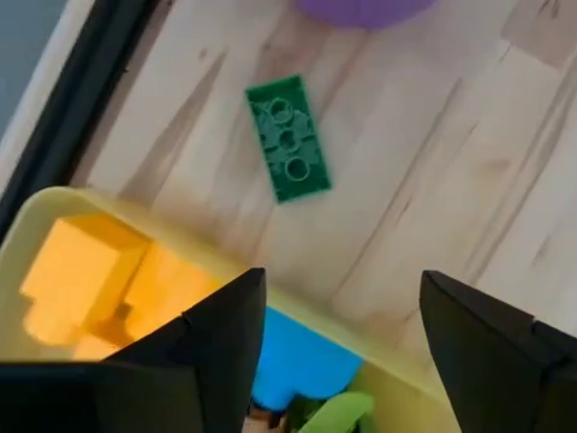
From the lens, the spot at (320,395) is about 21.0 centimeters away.
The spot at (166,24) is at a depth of 22.8 centimeters.
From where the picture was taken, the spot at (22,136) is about 22.5 centimeters away.
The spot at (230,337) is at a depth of 7.3 centimeters.
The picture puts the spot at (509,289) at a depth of 23.6 centimeters.
